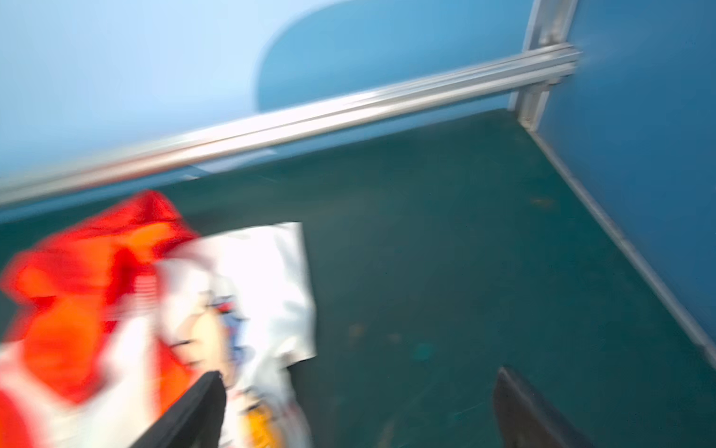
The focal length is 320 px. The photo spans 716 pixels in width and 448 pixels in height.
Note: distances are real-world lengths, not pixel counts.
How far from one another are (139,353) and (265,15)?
37.0cm

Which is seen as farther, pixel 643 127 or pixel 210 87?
pixel 210 87

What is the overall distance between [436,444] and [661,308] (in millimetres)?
243

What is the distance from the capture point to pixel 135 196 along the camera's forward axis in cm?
49.9

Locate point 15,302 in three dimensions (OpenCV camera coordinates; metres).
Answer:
(-0.456, 0.098, 0.414)

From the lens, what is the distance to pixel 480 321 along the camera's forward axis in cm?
32.1

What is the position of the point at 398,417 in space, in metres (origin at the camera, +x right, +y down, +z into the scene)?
(0.035, 0.156, 0.286)

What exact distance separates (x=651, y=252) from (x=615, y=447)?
18.6 cm

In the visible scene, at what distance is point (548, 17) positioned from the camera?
0.38 metres

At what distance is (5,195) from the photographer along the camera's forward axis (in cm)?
43.8

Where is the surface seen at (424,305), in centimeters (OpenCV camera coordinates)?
(6.9, 7.8, 33.6)

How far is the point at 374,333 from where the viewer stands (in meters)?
0.33

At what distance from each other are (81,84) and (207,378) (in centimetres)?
47.8

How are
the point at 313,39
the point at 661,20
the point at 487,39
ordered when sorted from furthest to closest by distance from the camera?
1. the point at 487,39
2. the point at 313,39
3. the point at 661,20

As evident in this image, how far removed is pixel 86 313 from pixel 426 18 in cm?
49.7

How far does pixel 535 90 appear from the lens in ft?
1.44

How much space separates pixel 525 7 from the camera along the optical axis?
0.39 metres

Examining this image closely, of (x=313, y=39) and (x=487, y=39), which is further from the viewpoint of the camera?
(x=487, y=39)

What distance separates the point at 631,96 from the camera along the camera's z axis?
32.6 cm

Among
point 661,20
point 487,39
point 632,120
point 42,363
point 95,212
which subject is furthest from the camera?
point 95,212

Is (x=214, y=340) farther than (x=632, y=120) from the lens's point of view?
No

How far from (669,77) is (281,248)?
0.41 metres

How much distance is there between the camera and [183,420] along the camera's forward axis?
79 mm
